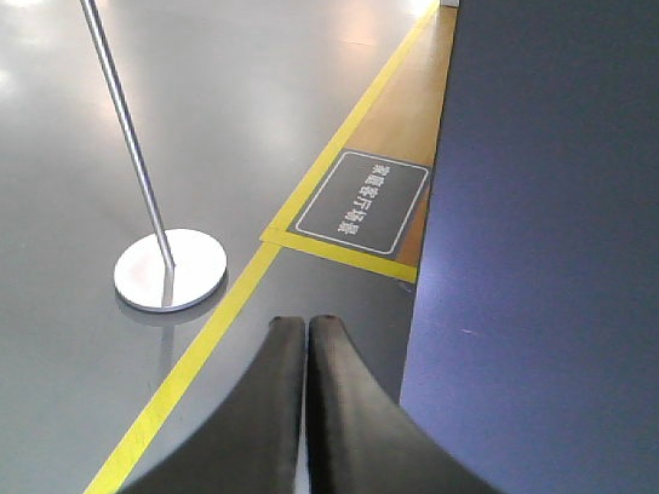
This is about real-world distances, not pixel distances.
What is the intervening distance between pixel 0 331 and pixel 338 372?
150.0cm

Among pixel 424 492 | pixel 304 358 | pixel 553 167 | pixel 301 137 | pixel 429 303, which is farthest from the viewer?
pixel 301 137

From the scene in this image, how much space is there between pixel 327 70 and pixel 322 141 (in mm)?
515

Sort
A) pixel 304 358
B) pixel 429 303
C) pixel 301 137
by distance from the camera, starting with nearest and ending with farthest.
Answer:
pixel 304 358
pixel 429 303
pixel 301 137

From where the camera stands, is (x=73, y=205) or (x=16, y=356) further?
(x=73, y=205)

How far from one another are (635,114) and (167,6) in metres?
2.853

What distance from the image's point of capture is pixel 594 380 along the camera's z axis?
66.3cm

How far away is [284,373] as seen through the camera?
0.307ft

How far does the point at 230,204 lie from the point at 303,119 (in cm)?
51.4

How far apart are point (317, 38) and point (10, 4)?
1632mm

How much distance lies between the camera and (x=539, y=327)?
0.641 meters

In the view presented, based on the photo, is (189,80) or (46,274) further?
(189,80)

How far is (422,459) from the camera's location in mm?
74

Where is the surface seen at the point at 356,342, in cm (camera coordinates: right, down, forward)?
(6.1, 21.1, 136.0)

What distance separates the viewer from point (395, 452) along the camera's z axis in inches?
2.92

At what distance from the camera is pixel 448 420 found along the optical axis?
0.800 metres

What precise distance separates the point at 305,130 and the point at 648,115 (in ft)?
5.300

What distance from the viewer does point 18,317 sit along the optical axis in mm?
1409

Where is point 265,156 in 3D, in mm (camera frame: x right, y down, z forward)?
(-203, -291, 1905)

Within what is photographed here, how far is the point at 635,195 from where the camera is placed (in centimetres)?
51.0

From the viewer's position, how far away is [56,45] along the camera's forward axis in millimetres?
2567

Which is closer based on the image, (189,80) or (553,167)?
(553,167)

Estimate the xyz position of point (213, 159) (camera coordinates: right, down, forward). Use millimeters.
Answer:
(-370, -282, 1898)
